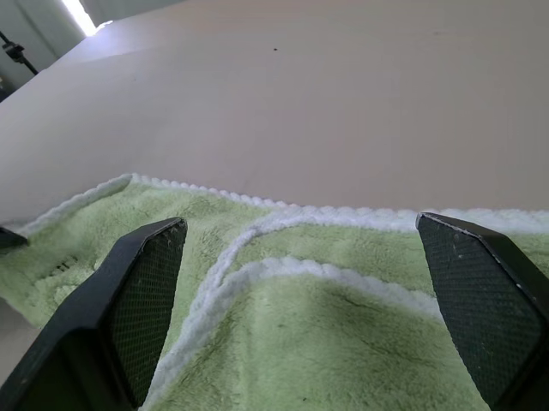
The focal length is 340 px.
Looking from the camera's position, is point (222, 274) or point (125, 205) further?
point (125, 205)

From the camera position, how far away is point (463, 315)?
0.253ft

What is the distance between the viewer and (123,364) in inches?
2.40

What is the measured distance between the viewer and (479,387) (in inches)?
2.77

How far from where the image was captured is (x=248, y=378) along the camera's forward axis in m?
0.120

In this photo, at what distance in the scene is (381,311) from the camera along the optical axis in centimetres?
11.6

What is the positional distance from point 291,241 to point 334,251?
0.063 ft

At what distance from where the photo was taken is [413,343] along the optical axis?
0.351 ft

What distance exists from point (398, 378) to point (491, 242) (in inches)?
2.15

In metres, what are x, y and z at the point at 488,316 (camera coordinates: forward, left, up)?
(0.069, -0.045, -0.023)

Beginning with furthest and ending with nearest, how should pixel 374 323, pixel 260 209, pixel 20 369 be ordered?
pixel 260 209
pixel 374 323
pixel 20 369

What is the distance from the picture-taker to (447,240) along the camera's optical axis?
0.278ft

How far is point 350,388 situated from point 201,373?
57 mm

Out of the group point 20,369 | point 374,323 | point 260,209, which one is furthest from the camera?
point 260,209

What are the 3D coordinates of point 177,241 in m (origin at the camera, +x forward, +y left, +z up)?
(0.095, 0.026, -0.010)

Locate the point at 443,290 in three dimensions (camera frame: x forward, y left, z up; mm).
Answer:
(86, -45, -22)

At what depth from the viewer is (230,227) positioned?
16.9cm

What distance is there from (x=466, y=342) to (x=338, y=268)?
63 millimetres

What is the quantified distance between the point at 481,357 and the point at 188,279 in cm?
12.2

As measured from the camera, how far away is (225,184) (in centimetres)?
22.3

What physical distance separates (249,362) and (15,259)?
18.4cm

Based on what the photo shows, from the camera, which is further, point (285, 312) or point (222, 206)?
point (222, 206)

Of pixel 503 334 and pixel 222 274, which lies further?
pixel 222 274
